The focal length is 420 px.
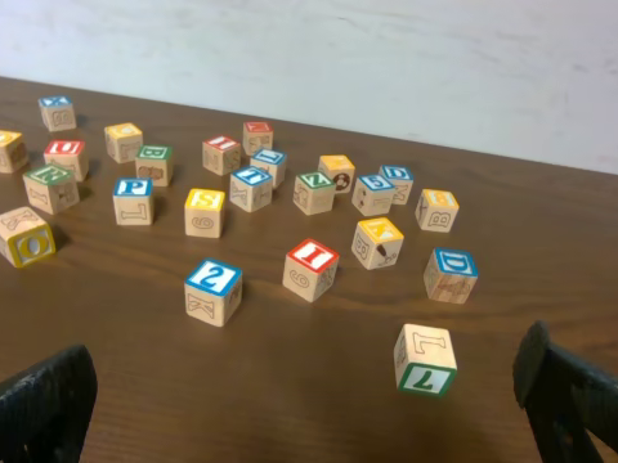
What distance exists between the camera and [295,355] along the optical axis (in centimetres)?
27.6

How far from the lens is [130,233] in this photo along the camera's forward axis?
35.2cm

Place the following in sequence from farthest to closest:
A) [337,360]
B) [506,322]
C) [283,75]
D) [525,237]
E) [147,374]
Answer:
[283,75] > [525,237] > [506,322] > [337,360] > [147,374]

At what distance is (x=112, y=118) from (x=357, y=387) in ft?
1.496

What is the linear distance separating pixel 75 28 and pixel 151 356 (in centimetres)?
50.0

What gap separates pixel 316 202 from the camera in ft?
1.333

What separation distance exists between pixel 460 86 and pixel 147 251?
1.455ft

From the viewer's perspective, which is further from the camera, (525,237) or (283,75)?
(283,75)

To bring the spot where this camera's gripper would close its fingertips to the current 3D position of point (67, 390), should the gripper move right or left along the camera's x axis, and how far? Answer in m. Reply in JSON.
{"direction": "left", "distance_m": 0.046}

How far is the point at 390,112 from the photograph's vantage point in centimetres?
57.8

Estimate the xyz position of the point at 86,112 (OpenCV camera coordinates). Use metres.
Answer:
(-0.289, -0.155, 0.535)

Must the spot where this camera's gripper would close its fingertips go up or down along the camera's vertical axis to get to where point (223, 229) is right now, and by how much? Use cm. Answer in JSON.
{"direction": "up", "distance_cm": 3.6}

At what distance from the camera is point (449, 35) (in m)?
0.515

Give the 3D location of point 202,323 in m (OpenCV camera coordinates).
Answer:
(-0.073, 0.063, 0.287)

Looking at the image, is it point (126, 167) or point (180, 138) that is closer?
point (126, 167)

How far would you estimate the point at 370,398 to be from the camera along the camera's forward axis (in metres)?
0.259

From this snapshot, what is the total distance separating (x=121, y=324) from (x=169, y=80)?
1.349 feet

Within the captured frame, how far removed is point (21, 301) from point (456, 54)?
1.743 ft

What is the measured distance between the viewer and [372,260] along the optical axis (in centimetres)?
35.3

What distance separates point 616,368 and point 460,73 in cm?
38.5

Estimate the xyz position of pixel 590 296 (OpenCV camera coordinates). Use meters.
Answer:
(0.248, 0.057, 0.370)

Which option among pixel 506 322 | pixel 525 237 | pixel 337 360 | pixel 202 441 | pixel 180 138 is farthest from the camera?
pixel 180 138

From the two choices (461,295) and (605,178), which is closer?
(461,295)

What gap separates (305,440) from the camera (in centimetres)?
23.2

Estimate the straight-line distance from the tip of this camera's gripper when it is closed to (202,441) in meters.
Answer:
0.160

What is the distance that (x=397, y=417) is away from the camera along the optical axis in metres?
0.251

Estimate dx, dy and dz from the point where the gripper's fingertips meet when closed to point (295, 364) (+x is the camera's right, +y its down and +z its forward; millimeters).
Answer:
(-7, 52, 176)
